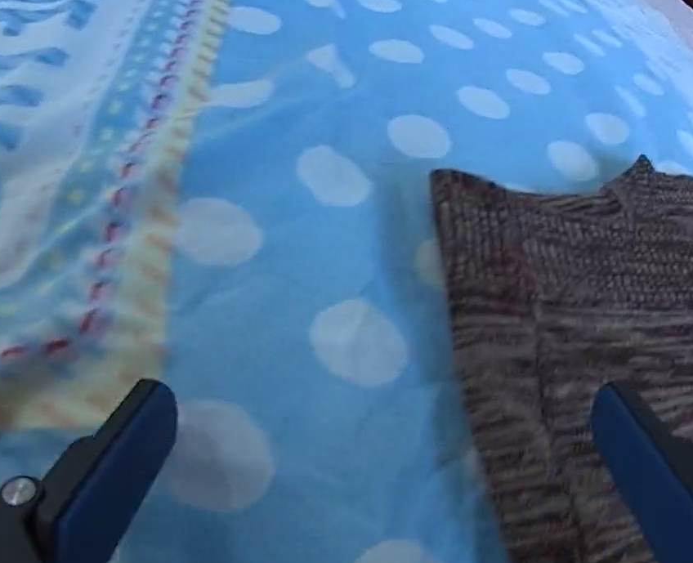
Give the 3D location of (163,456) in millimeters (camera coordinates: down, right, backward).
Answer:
(40, -41, -102)

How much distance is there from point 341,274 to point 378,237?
23 mm

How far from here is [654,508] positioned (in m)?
0.071

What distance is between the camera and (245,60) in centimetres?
21.2

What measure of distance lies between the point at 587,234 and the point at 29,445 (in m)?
0.206

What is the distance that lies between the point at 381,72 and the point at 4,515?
0.242 meters

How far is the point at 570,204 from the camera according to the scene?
0.205 meters

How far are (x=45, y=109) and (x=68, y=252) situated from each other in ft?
0.241

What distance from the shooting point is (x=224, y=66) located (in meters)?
0.205

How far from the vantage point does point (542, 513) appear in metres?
0.119

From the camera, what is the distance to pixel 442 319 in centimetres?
15.9

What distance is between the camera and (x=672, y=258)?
7.52 inches

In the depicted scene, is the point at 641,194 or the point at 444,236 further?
the point at 641,194

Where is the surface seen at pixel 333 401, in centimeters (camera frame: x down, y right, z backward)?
(3.2, -0.4, -13.2)

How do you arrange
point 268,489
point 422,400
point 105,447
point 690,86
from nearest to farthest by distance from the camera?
point 105,447, point 268,489, point 422,400, point 690,86

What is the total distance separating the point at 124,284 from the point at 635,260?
19.3 centimetres

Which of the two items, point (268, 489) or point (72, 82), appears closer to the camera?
point (268, 489)

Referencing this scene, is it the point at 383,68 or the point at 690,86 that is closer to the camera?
the point at 383,68

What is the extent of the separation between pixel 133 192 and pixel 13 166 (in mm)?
50

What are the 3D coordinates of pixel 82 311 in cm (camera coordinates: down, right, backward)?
(0.9, -7.3, -12.5)

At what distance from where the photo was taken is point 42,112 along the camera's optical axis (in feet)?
0.532

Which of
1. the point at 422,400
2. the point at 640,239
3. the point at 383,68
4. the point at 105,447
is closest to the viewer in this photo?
the point at 105,447

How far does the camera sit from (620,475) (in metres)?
0.087
